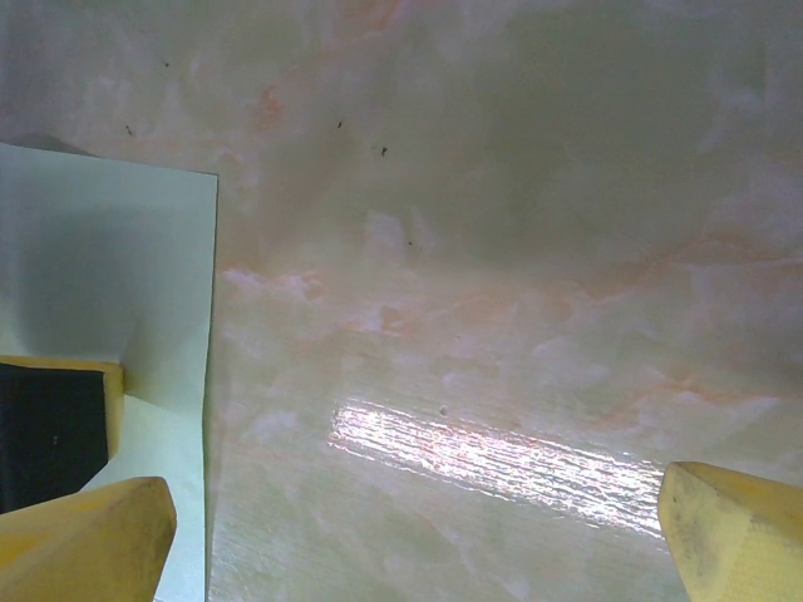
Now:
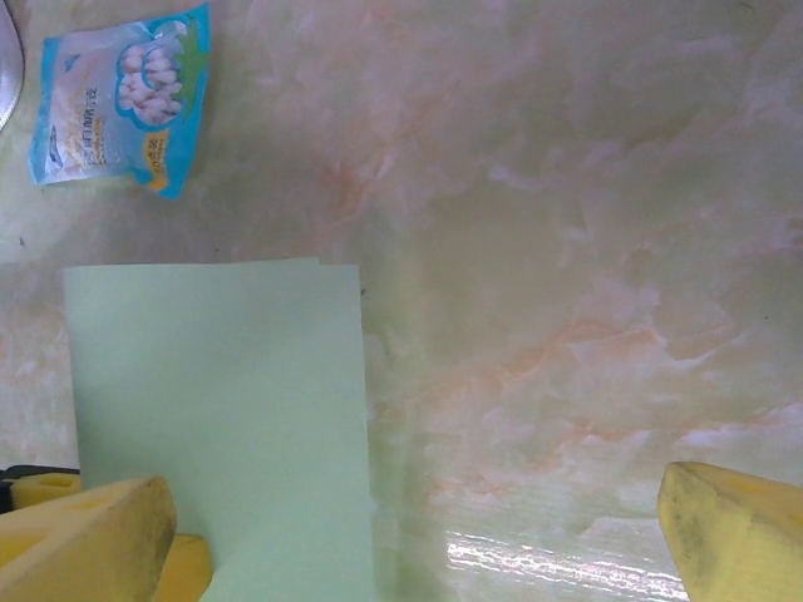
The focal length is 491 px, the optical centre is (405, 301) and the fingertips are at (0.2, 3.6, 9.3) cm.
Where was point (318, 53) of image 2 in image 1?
out of view
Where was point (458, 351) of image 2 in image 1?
[516, 255]
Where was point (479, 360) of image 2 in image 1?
[546, 271]
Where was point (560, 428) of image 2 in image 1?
[644, 377]
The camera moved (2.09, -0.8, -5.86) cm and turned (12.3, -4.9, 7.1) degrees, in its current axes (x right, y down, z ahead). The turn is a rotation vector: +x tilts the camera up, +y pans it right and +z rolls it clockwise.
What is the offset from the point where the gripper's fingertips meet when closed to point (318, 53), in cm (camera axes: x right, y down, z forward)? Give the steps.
Same point in image 1: out of view, so can't triangulate
Estimated depth ≈ 21.5 cm
Right of the camera ≈ -3.9 cm
Down from the camera ≈ -11.0 cm
From the fingertips = (right, down, depth) - fingertips = (-3.9, -11.0, 21.5) - (0.2, 3.6, 9.3) = (-4.1, -14.6, 12.2) cm
Is that point where the fingertips would close? no
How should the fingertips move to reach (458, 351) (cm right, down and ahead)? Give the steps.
Same point in image 1: (516, 255)
Lens distortion: small
Without the rotation = (516, 255) rotated by (-12.3, 4.9, -7.1) degrees = (561, 344)
Parallax in x = 561 - 458 = 103 px
Pixels from centre = 561 - 405 = 156 px
Depth = (focal length · move right - pixels from centre · move ahead) / parallax = (491 · 2.09 - 156 · (-5.86)) / 103 = (1026.19 - (-914.16)) / 103 = 1940.35 / 103 = 18.8 cm
Right of the camera = (x - centre x) · depth / focal length = (458 - 405) · 18.8 / 491 = 2.0 cm
Down from the camera = (y - centre y) · depth / focal length = (351 - 301) · 18.8 / 491 = 1.9 cm
From the fingertips = (right, down, depth) - fingertips = (2.0, 1.9, 18.8) - (0.2, 3.6, 9.3) = (1.8, -1.7, 9.5) cm
Is that point where the fingertips would close? no
